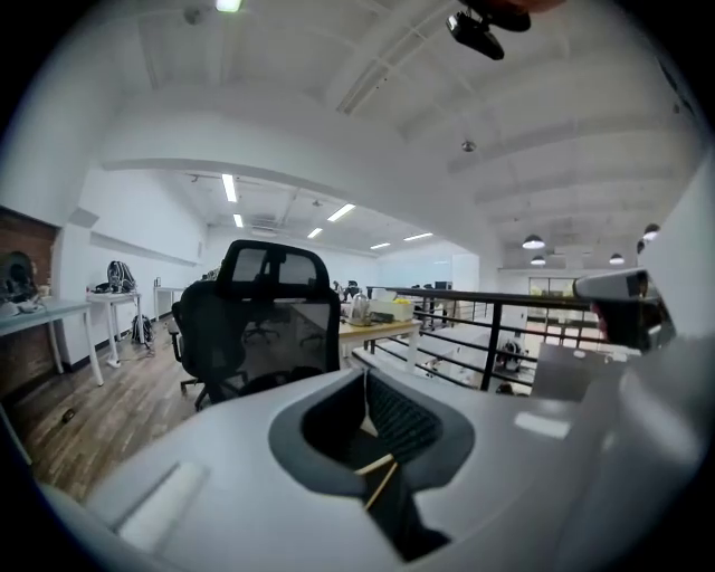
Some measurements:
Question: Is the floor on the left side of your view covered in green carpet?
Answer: No, it looks like wood planks

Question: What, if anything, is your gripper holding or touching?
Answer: I can't clearly see the gripper holding or touching anything.

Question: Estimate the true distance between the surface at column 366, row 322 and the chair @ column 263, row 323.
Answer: 0.74 meters.

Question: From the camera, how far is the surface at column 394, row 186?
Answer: 2.38 meters.

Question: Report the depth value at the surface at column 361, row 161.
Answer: 2.00 meters.

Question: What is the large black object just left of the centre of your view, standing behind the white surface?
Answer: A mesh-backed office chair

